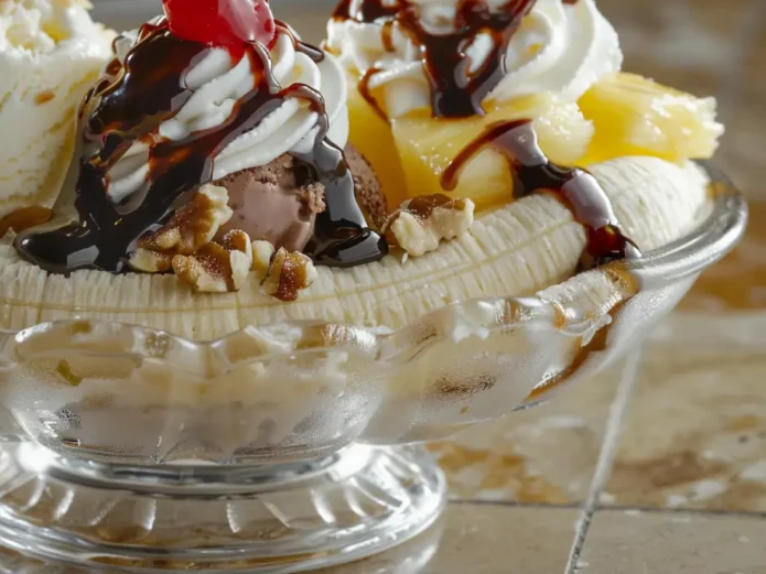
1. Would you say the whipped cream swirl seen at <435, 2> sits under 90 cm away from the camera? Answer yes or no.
Yes
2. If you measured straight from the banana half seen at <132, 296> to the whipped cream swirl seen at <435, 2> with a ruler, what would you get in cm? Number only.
9.4
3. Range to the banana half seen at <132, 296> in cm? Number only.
43.3
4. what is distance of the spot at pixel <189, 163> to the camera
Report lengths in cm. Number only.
43.7
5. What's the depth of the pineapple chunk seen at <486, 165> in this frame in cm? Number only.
46.7
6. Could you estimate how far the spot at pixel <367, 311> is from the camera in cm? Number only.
43.7
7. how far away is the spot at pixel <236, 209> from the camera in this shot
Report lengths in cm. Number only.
44.3
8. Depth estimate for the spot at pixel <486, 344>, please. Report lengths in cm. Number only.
42.8
